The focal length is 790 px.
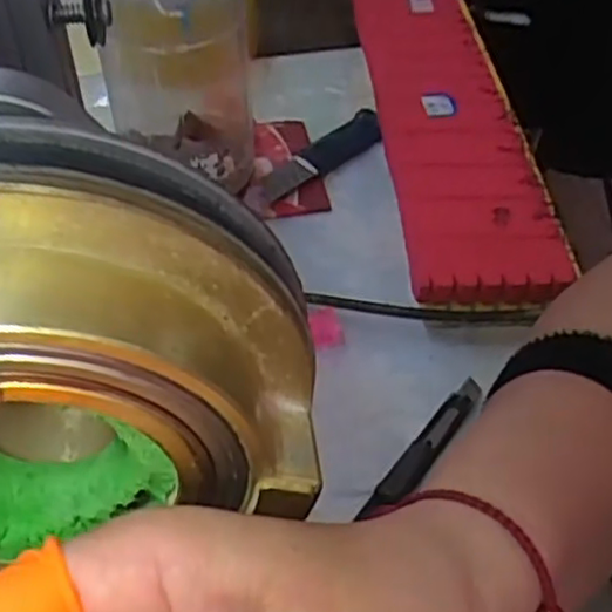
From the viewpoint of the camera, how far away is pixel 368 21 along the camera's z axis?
528mm

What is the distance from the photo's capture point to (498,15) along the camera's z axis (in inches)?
24.08

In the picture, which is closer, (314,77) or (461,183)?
(461,183)

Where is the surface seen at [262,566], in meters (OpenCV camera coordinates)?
(-0.008, 0.049, 0.145)

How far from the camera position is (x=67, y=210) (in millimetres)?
136

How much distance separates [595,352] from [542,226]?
6.54 inches

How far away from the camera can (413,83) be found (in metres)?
0.484

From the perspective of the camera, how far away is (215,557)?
14.6cm

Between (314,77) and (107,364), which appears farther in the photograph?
(314,77)

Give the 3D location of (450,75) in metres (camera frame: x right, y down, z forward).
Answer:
(0.087, -0.139, 0.491)

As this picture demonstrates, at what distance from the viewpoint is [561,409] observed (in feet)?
0.720

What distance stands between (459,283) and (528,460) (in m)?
0.181

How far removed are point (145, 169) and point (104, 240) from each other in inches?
0.74

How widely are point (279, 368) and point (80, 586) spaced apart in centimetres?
6.0

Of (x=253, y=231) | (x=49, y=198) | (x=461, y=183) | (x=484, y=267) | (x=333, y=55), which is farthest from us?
(x=333, y=55)

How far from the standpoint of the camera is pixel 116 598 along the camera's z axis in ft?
0.469

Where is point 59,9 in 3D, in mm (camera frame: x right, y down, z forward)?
(-94, -112, 305)

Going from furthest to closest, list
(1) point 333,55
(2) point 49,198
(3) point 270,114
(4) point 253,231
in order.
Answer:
1. (1) point 333,55
2. (3) point 270,114
3. (4) point 253,231
4. (2) point 49,198

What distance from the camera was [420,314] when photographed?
37.7 centimetres

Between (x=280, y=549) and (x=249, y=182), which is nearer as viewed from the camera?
(x=280, y=549)

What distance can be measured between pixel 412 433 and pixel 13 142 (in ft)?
0.791

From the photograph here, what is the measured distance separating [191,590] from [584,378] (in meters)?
0.139

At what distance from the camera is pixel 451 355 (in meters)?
0.376
